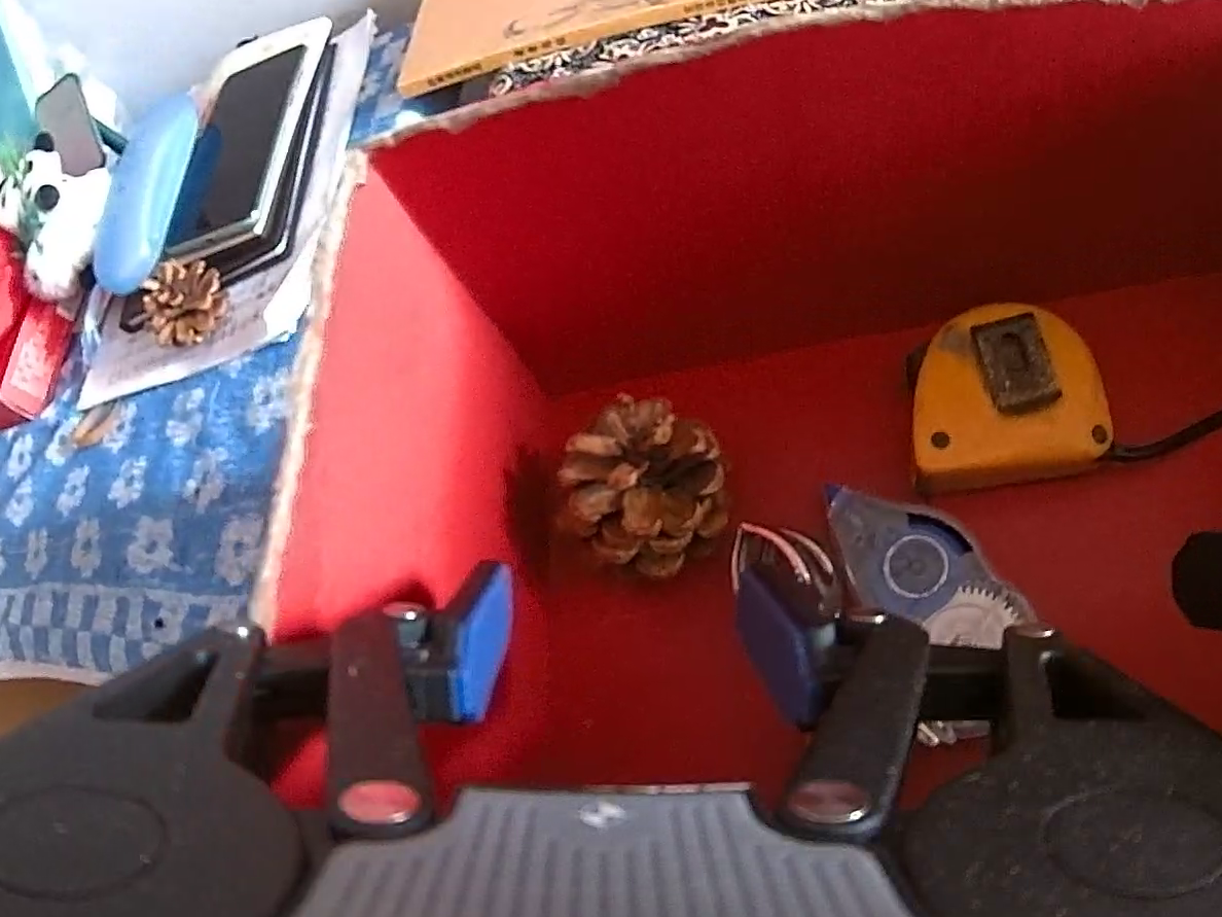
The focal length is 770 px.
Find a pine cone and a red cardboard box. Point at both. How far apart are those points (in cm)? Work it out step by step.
Pine cone: at (644, 477), depth ≈ 20.7 cm
Red cardboard box: at (735, 230), depth ≈ 19.8 cm
Difference in the image plane ≈ 7.0 cm
Depth difference = 20.7 - 19.8 = 0.9 cm
Straight-line distance = √(difference in the image plane² + depth difference²) = √(7.0² + 0.9²) = 7.1 cm
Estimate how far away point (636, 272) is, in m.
0.211
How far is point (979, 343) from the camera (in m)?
0.203
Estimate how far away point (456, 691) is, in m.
0.097
